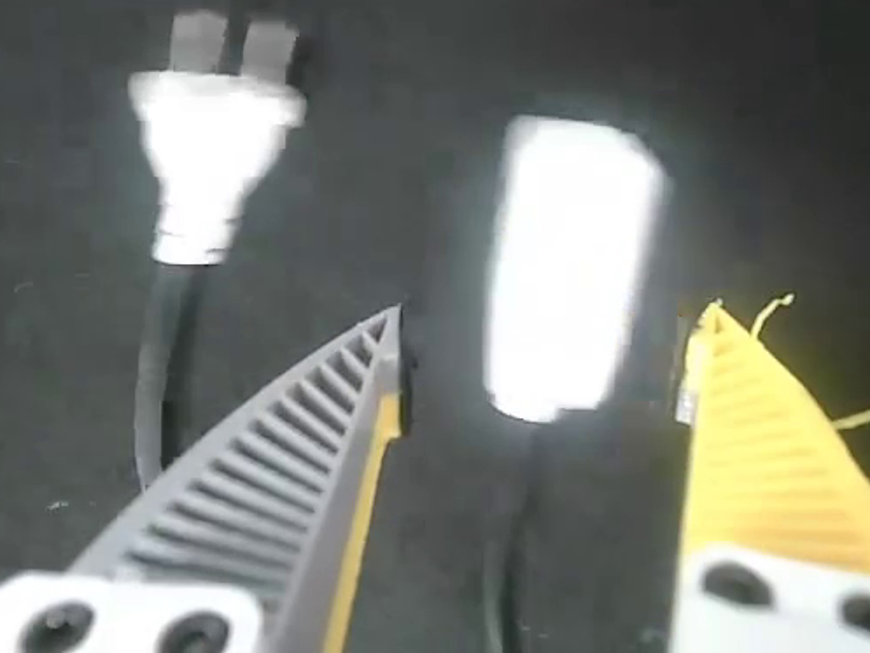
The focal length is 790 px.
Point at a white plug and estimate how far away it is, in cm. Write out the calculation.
Position in the image: (212, 128)
Opposite edges: (147, 155), (284, 136)
Span in the image = √((284 − 147)² + (155 − 136)²) = 138 px
Actual span ≈ 2.9 cm
Distance = focal length × actual span ÷ span in the image = 790 × 2.9 ÷ 138 = 16.6 cm
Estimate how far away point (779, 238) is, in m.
0.163
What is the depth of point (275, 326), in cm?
17.2
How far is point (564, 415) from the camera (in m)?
0.173
